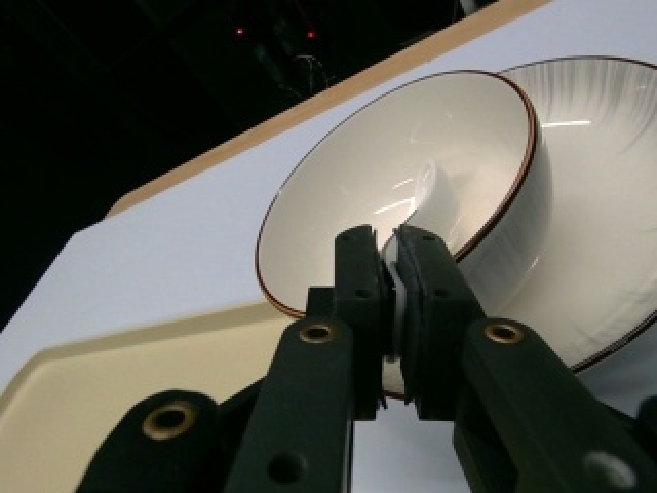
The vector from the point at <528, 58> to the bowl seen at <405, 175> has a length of 0.158 metres.
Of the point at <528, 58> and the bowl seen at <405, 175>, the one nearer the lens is the bowl seen at <405, 175>.
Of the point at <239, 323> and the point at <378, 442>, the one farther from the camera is the point at <239, 323>.
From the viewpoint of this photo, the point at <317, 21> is 1.777 metres away.
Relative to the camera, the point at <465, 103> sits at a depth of 0.174 metres.
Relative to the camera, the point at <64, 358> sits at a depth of 0.411 metres.
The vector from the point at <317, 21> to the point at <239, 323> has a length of 1.769 metres.
